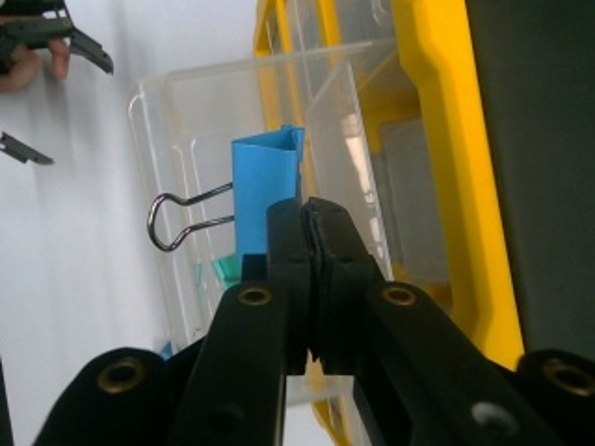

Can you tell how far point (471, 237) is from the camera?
5.4 inches
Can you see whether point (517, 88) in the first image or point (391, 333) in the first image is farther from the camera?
point (517, 88) in the first image
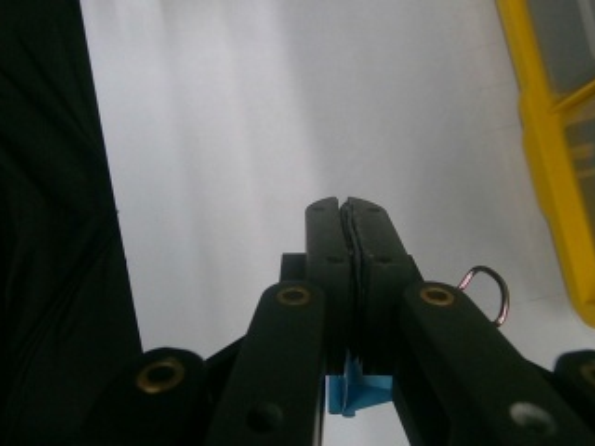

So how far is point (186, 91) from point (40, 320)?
9.5 inches
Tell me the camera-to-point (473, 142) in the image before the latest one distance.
5.3 inches
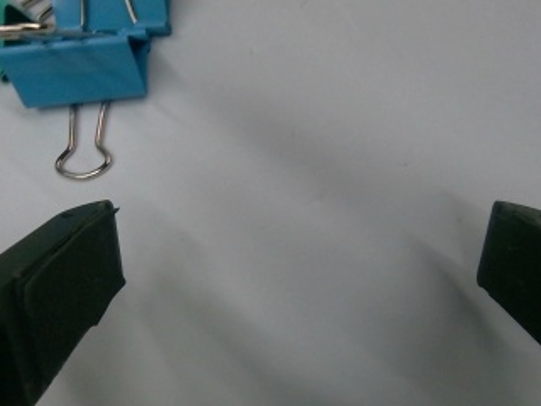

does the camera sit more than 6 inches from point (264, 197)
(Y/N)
N
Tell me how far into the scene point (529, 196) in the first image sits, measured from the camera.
5.3 inches
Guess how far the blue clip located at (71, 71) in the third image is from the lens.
4.5 inches
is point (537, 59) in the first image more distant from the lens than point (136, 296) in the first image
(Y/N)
N
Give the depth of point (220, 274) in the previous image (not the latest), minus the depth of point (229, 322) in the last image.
7.5 inches
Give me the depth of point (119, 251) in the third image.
3.4 inches
